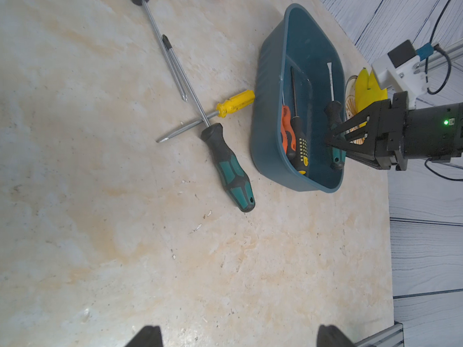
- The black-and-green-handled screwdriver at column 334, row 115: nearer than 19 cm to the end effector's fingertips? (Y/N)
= N
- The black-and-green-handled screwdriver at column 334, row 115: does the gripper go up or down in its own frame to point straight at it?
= up
